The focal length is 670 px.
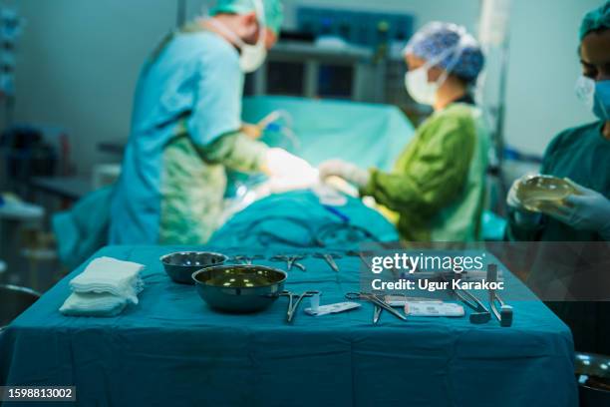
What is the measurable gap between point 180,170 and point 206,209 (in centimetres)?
23

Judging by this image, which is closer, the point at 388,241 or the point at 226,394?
the point at 226,394

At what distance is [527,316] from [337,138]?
2.80m

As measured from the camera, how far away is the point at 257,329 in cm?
127

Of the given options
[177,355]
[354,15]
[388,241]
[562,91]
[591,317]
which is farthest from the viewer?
[354,15]

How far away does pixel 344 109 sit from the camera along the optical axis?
4.13m

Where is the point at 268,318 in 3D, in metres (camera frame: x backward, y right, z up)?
(-1.33, -0.07, -0.23)

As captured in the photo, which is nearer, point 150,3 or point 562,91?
point 562,91

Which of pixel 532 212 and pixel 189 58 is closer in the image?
pixel 532 212

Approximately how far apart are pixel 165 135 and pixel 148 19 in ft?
9.38

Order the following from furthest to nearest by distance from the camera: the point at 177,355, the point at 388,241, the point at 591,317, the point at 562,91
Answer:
the point at 562,91
the point at 388,241
the point at 591,317
the point at 177,355

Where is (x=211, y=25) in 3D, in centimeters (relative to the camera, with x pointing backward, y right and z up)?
(-313, -44, 84)

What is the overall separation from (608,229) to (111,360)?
49.6 inches

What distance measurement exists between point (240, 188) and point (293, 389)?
96.4 inches

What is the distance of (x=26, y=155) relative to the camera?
486 cm

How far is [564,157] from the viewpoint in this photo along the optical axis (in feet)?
6.59

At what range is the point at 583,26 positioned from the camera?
6.34 feet

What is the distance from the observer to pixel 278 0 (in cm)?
333

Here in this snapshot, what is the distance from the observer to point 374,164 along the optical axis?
4086 mm

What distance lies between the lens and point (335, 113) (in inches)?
162

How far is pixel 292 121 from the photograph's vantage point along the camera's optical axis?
407 cm

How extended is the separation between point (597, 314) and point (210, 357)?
3.77 feet

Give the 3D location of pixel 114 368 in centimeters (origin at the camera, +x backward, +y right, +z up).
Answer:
(-127, -36, -32)
